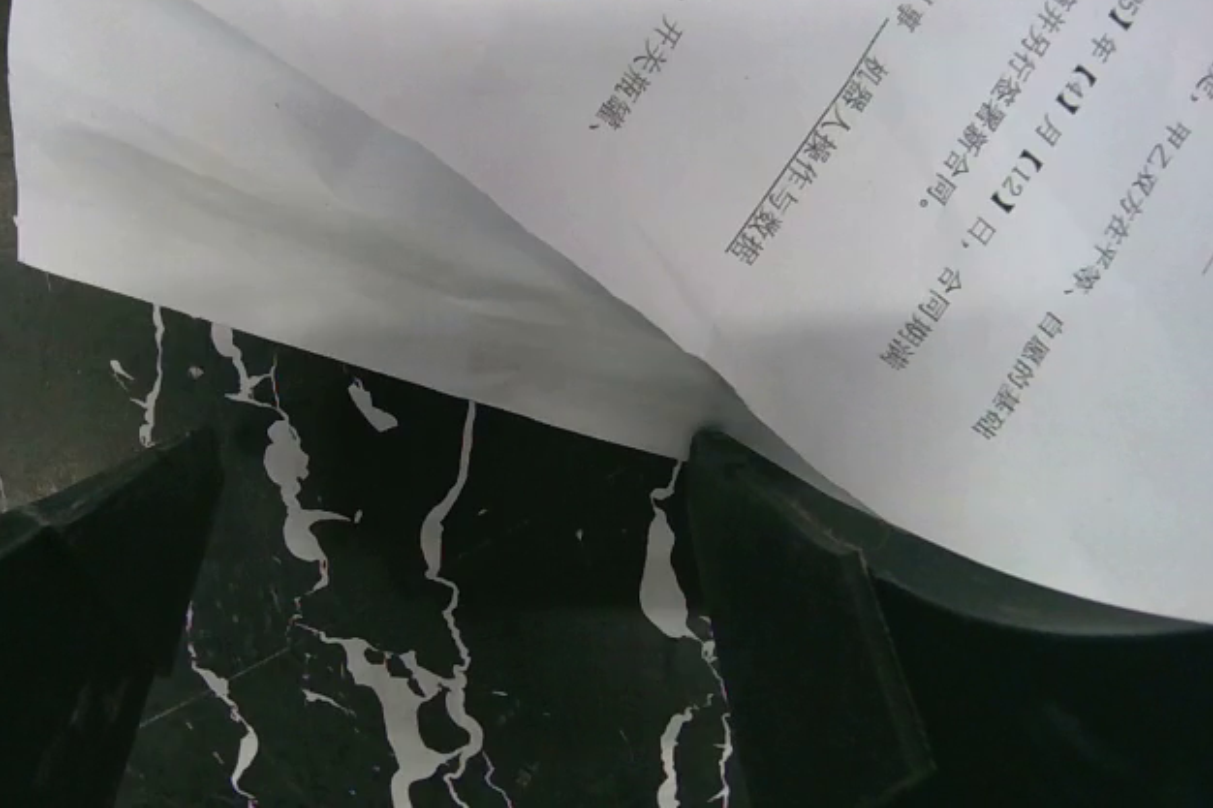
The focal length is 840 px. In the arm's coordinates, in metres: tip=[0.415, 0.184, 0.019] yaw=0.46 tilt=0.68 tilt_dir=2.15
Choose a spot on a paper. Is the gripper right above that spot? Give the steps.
Paper: pixel (890, 115)
Going straight down, the gripper lands at: (449, 441)
Gap right in the picture ≈ 0.073 m
Gap up in the picture ≈ 0.058 m
Picture right, in the arm's axes = (cos(yaw), sin(yaw)) = (cos(0.46), sin(0.46)) = (0.896, 0.444)
Picture up, in the arm's axes = (-sin(yaw), cos(yaw)) = (-0.444, 0.896)
Move = gap right × picture right + gap up × picture up = 0.073 × (0.896, 0.444) + 0.058 × (-0.444, 0.896) = (0.040, 0.084) m
Goal = tip + move = (0.415, 0.184) + (0.040, 0.084) = (0.455, 0.268) m
Length of the move = √(0.040² + 0.084²) = 0.093 m
Lined up (within 0.02 m)? 0.093 ≥ 0.02, so no
